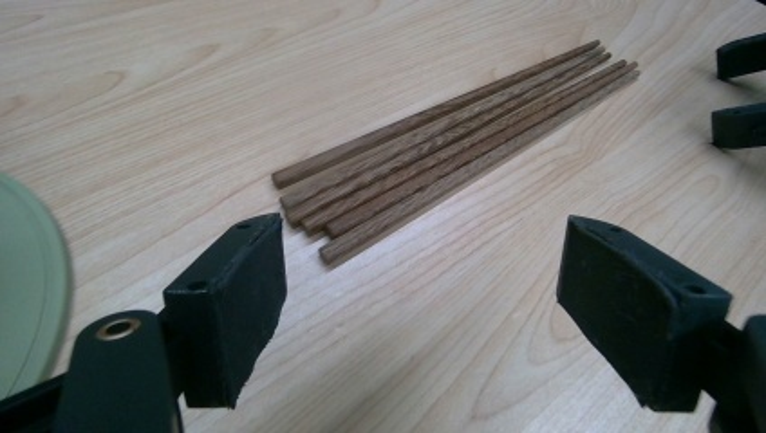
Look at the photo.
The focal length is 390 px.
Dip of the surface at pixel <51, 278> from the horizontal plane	6 deg
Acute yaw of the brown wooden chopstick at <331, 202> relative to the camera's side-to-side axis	38 deg
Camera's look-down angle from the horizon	56 deg
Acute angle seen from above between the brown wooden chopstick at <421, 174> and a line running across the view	38 deg
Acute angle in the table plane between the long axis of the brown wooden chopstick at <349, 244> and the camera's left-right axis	36 deg
